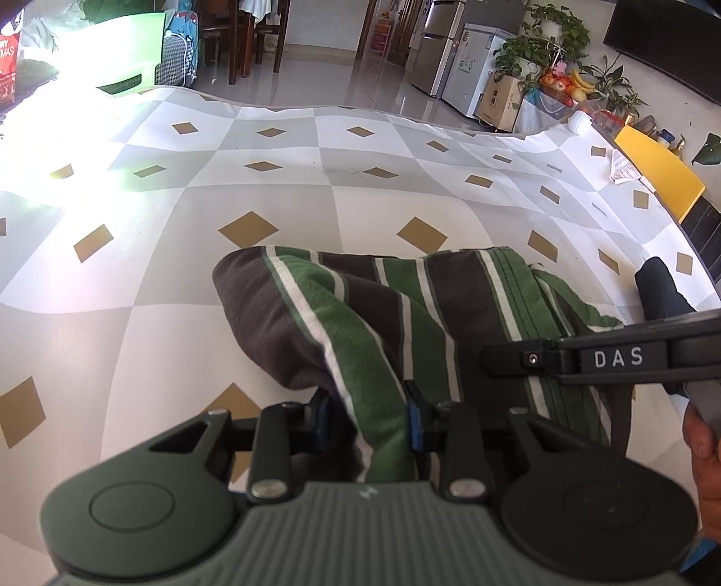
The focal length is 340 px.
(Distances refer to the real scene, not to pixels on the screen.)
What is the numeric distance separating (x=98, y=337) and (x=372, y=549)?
0.792 feet

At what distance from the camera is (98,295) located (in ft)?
0.68

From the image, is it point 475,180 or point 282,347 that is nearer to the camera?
point 282,347

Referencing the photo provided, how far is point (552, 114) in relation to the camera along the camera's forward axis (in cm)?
140.8

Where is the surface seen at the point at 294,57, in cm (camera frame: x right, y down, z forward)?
(-78.6, -271.5, 277.5)

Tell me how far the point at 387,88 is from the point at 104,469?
116.88 inches

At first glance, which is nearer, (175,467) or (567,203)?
(175,467)

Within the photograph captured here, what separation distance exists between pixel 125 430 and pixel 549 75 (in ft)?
7.62

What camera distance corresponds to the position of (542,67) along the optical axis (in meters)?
1.43

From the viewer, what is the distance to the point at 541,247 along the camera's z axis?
374mm

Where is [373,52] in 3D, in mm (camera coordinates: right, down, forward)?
(80, -3877, 3927)

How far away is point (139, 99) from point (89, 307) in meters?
0.61

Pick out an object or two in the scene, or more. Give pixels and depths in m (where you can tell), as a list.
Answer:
- checked cloth (315,189): 0.356 m
- striped garment (397,310)

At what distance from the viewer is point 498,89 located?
1.64m

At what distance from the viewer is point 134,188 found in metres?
0.33

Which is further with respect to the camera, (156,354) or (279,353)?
(156,354)

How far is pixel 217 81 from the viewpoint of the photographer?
1.66 meters

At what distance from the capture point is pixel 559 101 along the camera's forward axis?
136.7 cm
